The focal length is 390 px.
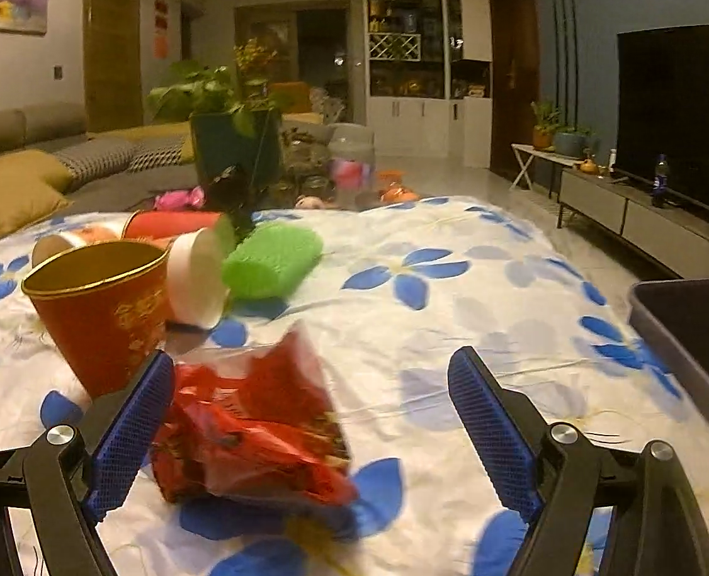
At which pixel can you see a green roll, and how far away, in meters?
[271,262], 0.288 meters

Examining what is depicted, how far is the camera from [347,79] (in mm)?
4566

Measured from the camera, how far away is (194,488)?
0.466 feet

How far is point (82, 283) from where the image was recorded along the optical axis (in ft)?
0.603

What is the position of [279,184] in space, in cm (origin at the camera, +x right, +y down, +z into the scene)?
(-20.0, -27.7, 100.7)

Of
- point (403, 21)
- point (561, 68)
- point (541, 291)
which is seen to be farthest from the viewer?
point (403, 21)

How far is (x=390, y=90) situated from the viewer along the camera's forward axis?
14.960ft

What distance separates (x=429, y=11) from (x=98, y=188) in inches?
179.39

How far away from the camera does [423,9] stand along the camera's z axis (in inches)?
158.02

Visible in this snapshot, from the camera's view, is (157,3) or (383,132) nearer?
(157,3)

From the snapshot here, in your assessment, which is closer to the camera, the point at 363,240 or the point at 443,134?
the point at 363,240

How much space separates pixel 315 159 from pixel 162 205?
78.4cm

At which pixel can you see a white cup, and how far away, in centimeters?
(199, 284), 24.6 centimeters

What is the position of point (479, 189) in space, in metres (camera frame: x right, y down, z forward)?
(1.092, -0.828, 3.170)

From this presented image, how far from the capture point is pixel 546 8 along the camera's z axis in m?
2.354

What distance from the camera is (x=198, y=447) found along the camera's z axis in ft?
0.444

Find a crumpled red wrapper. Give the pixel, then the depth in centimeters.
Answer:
(249, 441), 13.0 centimeters

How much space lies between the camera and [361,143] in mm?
2490

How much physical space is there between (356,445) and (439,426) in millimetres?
41

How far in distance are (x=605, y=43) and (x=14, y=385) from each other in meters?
3.033
